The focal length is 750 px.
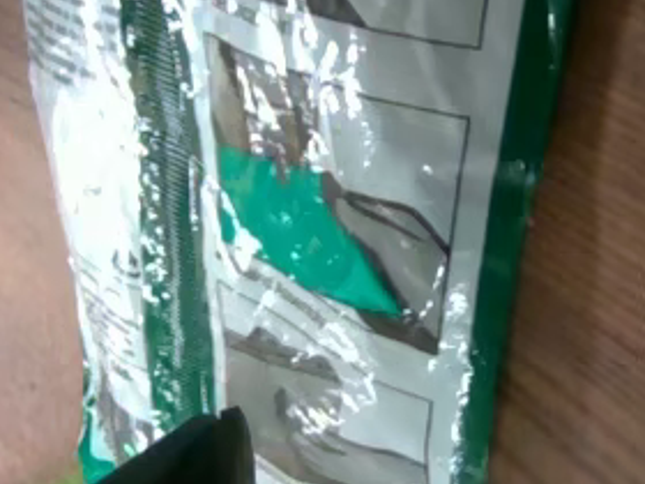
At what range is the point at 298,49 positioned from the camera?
0.113 metres

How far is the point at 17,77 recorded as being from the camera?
223 mm

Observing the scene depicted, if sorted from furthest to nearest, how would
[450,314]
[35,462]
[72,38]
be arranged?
[35,462] > [72,38] > [450,314]

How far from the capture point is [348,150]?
113mm

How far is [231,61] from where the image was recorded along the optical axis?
12.4 cm

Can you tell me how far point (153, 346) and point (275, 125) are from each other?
7.8 cm

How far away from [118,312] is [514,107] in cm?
12.1

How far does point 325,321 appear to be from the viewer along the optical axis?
0.133m

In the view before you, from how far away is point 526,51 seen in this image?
92 mm

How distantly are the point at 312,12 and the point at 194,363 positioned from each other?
8.8cm

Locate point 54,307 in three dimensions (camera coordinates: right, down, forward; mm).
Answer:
(-82, 20, 260)

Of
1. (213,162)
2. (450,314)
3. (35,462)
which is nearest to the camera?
(450,314)

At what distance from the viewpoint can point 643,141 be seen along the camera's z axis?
94 mm

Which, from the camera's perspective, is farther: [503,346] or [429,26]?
[503,346]

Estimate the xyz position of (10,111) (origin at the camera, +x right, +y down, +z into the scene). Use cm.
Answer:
(-8.7, -3.8, 23.4)

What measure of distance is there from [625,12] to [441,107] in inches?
1.09

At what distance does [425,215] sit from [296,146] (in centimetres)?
2.4

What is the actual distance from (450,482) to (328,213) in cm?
5.4

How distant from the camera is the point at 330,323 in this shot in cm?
13.2

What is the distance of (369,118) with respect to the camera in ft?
0.356

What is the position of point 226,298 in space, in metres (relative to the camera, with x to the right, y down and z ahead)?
(-0.017, 0.011, 0.151)

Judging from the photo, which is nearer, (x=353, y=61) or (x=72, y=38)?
(x=353, y=61)
